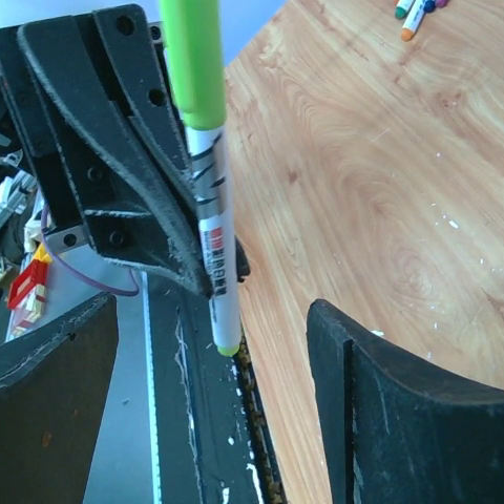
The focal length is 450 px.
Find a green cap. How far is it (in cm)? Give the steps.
Pixel: (192, 32)
Edge pixels: (167, 66), (223, 61)
Apparent size = √((223 - 167)² + (66 - 61)²) = 56 px
True size ≈ 1.2 cm
Depth = focal length × true size / apparent size = 450 × 1.2 / 56 = 9.6 cm
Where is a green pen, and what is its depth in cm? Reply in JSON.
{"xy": [198, 107], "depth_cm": 10.2}
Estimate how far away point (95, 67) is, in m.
0.178
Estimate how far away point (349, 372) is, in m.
0.096
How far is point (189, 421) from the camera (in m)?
0.443
